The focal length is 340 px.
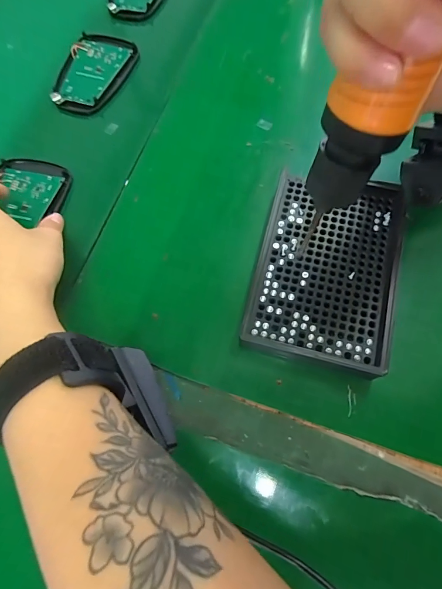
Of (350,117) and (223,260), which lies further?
(223,260)

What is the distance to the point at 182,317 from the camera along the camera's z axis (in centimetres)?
24.6

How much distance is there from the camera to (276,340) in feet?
0.721

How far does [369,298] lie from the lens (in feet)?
0.742

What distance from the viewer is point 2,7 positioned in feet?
2.379

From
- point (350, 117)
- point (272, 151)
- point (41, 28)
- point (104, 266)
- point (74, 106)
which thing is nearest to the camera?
point (350, 117)

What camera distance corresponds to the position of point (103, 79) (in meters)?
0.323

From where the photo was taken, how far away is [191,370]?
0.761ft

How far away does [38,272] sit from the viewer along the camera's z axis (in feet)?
0.641

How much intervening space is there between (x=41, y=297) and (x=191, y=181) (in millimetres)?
156

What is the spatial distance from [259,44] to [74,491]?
0.396m

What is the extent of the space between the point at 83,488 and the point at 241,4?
1.449ft

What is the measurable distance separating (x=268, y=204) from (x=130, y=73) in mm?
203

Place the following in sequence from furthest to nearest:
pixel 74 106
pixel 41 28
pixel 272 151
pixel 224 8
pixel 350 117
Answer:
pixel 41 28, pixel 224 8, pixel 74 106, pixel 272 151, pixel 350 117

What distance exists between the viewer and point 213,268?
256 millimetres

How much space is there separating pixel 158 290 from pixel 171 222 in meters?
0.058

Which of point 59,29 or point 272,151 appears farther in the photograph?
point 59,29

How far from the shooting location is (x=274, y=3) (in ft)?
1.139

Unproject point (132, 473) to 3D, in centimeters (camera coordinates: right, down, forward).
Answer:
(-3.1, 6.2, 11.8)

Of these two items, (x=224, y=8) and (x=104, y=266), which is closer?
(x=104, y=266)

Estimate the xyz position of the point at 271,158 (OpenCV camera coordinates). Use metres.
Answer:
(0.042, -0.113, 0.283)

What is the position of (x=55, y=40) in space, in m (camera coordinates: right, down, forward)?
(-0.397, -0.611, 0.816)

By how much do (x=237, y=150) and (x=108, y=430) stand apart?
0.803 ft
